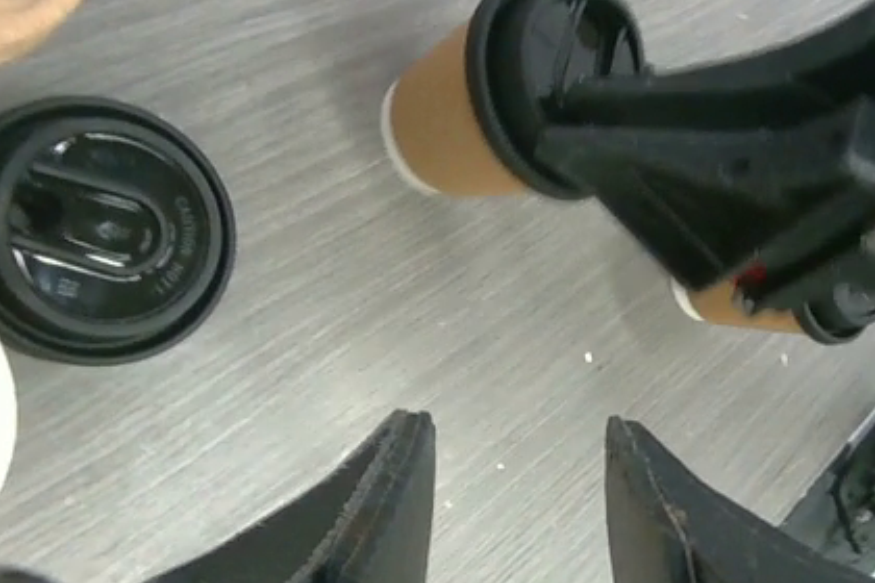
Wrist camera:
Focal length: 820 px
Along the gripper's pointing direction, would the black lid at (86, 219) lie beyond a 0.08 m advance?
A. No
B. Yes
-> B.
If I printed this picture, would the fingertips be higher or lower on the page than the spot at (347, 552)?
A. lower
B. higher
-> B.
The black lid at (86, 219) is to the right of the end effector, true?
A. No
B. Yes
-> A.
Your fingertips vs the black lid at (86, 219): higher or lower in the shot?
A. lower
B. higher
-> A.
